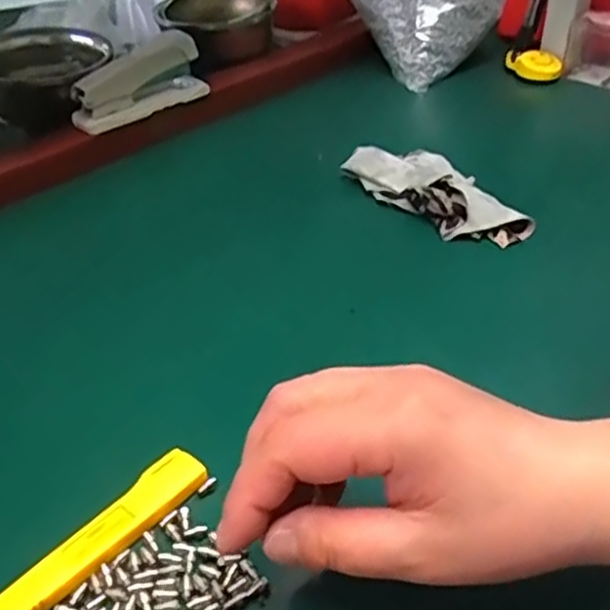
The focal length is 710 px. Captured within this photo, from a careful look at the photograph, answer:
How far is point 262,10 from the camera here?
0.731 metres

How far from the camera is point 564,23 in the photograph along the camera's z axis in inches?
28.05

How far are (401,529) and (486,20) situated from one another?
2.034 feet

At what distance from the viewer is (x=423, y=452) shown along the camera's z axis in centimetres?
21.6

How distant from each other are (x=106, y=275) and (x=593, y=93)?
465 millimetres

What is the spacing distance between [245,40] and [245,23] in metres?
0.017

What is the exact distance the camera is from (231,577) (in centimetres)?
28.0

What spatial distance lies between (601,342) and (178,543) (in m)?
0.582

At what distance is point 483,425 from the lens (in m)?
0.225

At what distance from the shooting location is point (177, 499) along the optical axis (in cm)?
30.9

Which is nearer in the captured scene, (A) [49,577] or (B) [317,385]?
(B) [317,385]

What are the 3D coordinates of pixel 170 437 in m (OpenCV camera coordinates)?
(-0.104, 0.103, 0.545)

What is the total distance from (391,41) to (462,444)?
59.3 centimetres

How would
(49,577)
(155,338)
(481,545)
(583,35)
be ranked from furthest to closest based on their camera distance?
(583,35) > (155,338) > (49,577) > (481,545)

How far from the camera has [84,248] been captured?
0.592m

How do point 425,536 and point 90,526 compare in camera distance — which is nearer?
point 425,536

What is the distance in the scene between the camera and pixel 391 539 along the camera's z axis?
0.227 m

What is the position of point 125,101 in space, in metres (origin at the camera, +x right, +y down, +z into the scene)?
(-0.153, -0.174, 0.602)

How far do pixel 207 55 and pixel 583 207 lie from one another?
398 millimetres

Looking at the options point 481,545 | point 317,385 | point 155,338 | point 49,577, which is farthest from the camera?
point 155,338

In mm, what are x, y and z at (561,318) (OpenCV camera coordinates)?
(272, 15, 758)

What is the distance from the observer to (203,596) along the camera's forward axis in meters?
0.274

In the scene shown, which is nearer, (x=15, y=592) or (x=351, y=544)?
(x=351, y=544)
